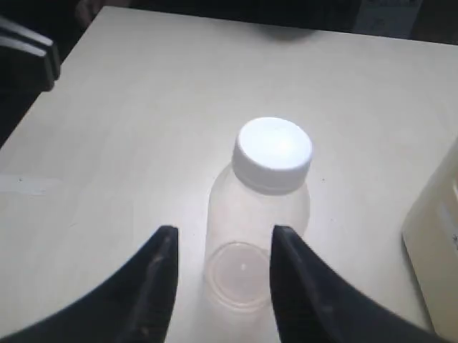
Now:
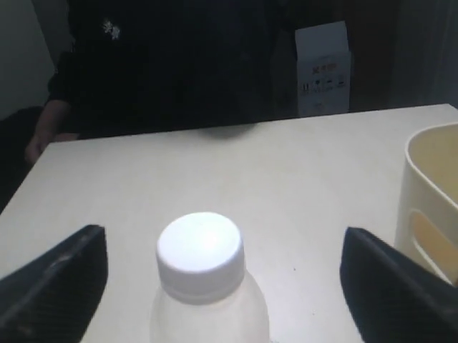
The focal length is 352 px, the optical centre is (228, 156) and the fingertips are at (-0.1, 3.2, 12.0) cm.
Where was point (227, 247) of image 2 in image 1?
[299, 155]
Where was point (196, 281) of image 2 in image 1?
[266, 176]
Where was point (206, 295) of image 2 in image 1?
[271, 188]
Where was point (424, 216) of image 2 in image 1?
out of view
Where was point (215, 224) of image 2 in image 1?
[290, 132]
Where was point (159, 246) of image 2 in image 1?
[239, 139]
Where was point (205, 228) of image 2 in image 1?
[281, 133]
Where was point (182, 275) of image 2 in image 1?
[256, 167]
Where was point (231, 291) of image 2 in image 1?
[291, 191]
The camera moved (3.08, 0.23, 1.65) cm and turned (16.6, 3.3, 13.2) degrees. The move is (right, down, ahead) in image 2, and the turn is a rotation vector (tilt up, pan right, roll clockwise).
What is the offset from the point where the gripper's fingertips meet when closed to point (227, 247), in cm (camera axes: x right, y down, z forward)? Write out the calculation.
Match in image 1: (299, 155)
Lens distortion: small
Without the rotation = (299, 155) rotated by (-16.6, -3.3, -13.2) degrees = (290, 244)
Disparity in x = 290 - 227 = 63 px
Pixels from centre = 290 - 228 = 62 px
Depth = (focal length * move right - pixels from centre * move ahead) / disparity = (352 * 3.08 - 62 * 1.65) / 63 = (1084.16 - 102.3) / 63 = 981.86 / 63 = 15.6 cm
Right of the camera = (x - centre x) * depth / focal length = (227 - 228) * 15.6 / 352 = 0.0 cm
Down from the camera = (y - centre y) * depth / focal length = (247 - 156) * 15.6 / 352 = 4.0 cm
Offset = (right, down, depth) - fingertips = (0.0, 4.0, 15.6) - (-0.1, 3.2, 12.0) = (0.1, 0.8, 3.6) cm
Between the fingers? no
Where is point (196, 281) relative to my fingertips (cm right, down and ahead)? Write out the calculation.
Match in image 1: (266, 176)
Lens distortion: small
Without the rotation = (266, 176) rotated by (-16.6, -3.3, -13.2) degrees = (263, 274)
Disparity in x = 263 - 196 = 67 px
Pixels from centre = 263 - 228 = 35 px
Depth = (focal length * move right - pixels from centre * move ahead) / disparity = (352 * 3.08 - 35 * 1.65) / 67 = (1084.16 - 57.75) / 67 = 1026.41 / 67 = 15.3 cm
Right of the camera = (x - centre x) * depth / focal length = (196 - 228) * 15.3 / 352 = -1.4 cm
Down from the camera = (y - centre y) * depth / focal length = (281 - 156) * 15.3 / 352 = 5.4 cm
Offset = (right, down, depth) - fingertips = (-1.4, 5.4, 15.3) - (-0.1, 3.2, 12.0) = (-1.3, 2.2, 3.3) cm
Between the fingers? no
